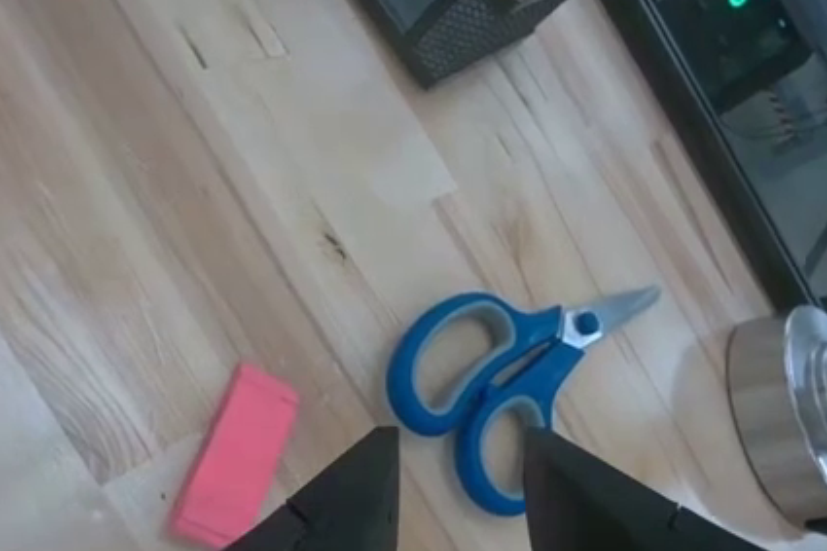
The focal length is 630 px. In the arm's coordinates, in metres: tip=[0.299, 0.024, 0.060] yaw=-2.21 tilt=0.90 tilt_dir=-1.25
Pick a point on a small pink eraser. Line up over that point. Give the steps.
Small pink eraser: pixel (234, 470)
Where the gripper would land: (274, 488)
Offset right in the image ~ -0.011 m
Offset up in the image ~ 0.004 m
Image right, in the arm's axes = (cos(yaw), sin(yaw)) = (cos(-2.21), sin(-2.21)) = (-0.597, -0.803)
Image up, in the arm's axes = (-sin(yaw), cos(yaw)) = (0.803, -0.597)
Move = offset right * image right + offset up * image up = -0.011 * (-0.597, -0.803) + 0.004 * (0.803, -0.597) = (0.010, 0.006) m
Target = tip + move = (0.299, 0.024) + (0.010, 0.006) = (0.309, 0.030) m
Distance to move = sqrt(0.010**2 + 0.006**2) = 0.012 m
Lined up before the move (within 0.02 m)? 0.012 < 0.02, so yes
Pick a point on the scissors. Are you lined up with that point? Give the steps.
Scissors: pixel (549, 335)
Where the gripper would land: (274, 488)
Offset right in the image ~ 0.115 m
Offset up in the image ~ 0.068 m
Image right, in the arm's axes = (cos(yaw), sin(yaw)) = (cos(-2.21), sin(-2.21)) = (-0.597, -0.803)
Image up, in the arm's axes = (-sin(yaw), cos(yaw)) = (0.803, -0.597)
Move = offset right * image right + offset up * image up = 0.115 * (-0.597, -0.803) + 0.068 * (0.803, -0.597) = (-0.014, -0.133) m
Target = tip + move = (0.299, 0.024) + (-0.014, -0.133) = (0.285, -0.109) m
Distance to move = sqrt((-0.014)**2 + (-0.133)**2) = 0.134 m
Lined up (within 0.02 m)? 0.134 >= 0.02, so no
